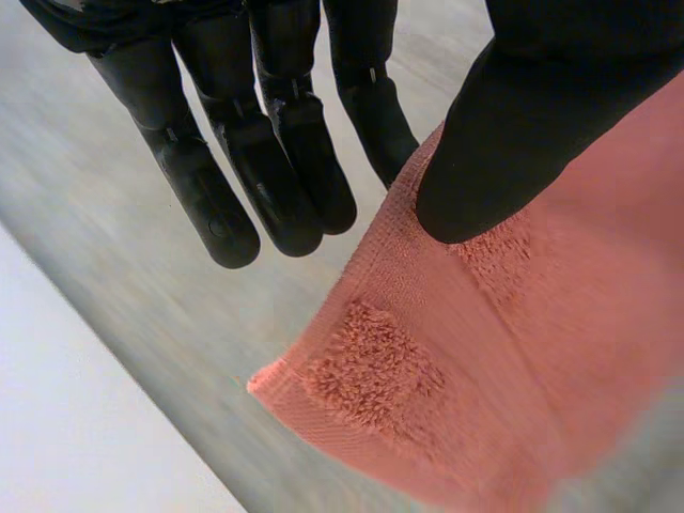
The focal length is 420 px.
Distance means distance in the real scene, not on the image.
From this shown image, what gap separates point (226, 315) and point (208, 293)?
0.129 ft

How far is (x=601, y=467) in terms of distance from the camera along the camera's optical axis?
0.449 meters

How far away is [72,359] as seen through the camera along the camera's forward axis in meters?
0.532

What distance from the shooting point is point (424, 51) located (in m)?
0.570

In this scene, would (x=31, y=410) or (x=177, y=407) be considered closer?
(x=31, y=410)

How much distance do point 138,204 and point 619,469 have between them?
2.239 ft

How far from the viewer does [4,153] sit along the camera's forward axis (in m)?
0.658

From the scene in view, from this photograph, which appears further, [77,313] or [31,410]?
[77,313]

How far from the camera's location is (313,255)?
21.37 inches

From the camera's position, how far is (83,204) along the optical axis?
61.6 centimetres

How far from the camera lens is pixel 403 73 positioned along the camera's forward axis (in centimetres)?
57.0

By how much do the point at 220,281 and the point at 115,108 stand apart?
0.329 meters

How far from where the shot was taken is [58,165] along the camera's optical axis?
0.636m

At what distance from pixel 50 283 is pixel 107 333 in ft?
0.414

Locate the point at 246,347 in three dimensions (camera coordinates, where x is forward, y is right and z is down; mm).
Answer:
(535, -123, 112)

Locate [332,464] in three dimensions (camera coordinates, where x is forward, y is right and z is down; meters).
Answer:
(0.495, -0.012, 0.242)

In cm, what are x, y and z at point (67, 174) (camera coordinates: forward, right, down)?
(62.9, -41.6, -12.9)

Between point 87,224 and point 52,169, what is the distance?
0.381 feet

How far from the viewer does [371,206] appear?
54.1 centimetres
